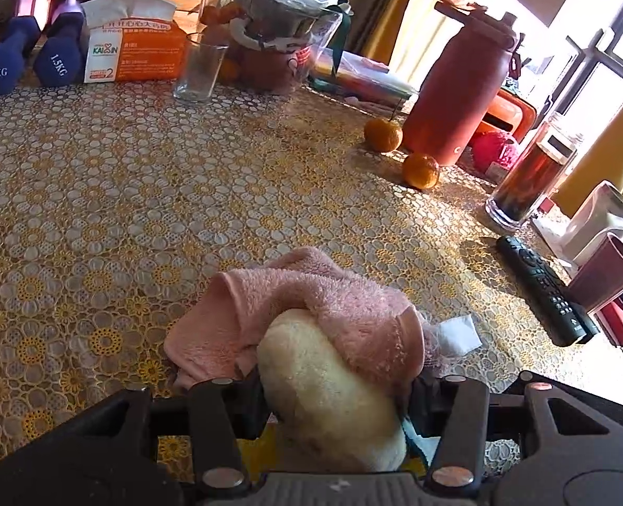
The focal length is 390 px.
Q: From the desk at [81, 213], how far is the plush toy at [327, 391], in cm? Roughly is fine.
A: 25 cm.
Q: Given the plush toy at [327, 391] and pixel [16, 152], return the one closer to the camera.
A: The plush toy at [327, 391].
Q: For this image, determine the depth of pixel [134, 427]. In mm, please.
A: 71 mm.
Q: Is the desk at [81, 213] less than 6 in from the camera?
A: No.
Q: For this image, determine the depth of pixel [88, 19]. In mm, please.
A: 351 mm.
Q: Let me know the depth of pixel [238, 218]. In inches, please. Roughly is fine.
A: 12 in.
